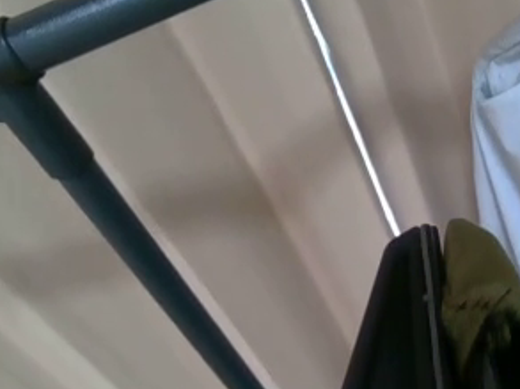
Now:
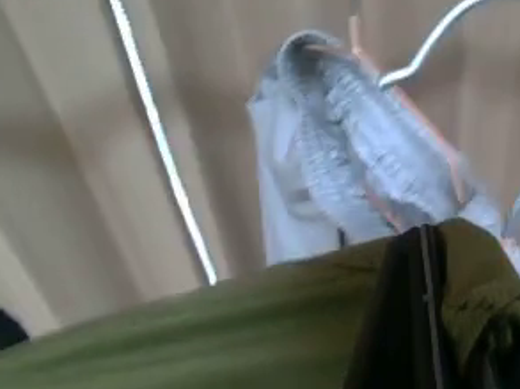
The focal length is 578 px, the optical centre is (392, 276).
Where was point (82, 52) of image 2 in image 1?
[280, 84]
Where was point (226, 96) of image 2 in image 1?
[434, 104]
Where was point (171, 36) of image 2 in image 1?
[376, 39]
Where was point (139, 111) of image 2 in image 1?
[347, 135]
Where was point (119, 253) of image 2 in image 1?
[327, 304]
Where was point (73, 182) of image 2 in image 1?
[277, 236]
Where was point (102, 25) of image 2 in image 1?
[300, 46]
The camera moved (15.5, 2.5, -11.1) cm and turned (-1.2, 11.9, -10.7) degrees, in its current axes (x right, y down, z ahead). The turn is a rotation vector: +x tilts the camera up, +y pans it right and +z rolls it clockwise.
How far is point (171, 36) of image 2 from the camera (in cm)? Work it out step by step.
In image 1: (376, 39)
Lens distortion: small
With the camera's turn undone = (376, 39) rotated by (1.2, -11.9, 10.7) degrees = (301, 10)
Disparity in x = 301 − 171 = 130 px
Pixels from centre = 301 − 392 = -91 px
Depth = (focal length × move right − pixels from centre × move ahead) ÷ disparity = (578 × 15.5 − (-91) × (-11.1)) ÷ 130 = (8959 − 1010.1) ÷ 130 = 7948.9 ÷ 130 = 61.1 cm
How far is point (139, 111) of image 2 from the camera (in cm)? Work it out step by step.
In image 1: (347, 135)
Lens distortion: small
With the camera's turn undone = (347, 135) rotated by (1.2, -11.9, 10.7) degrees = (252, 99)
Disparity in x = 252 − 139 = 113 px
Pixels from centre = 252 − 392 = -140 px
Depth = (focal length × move right − pixels from centre × move ahead) ÷ disparity = (578 × 15.5 − (-140) × (-11.1)) ÷ 113 = (8959 − 1554) ÷ 113 = 7405 ÷ 113 = 65.5 cm
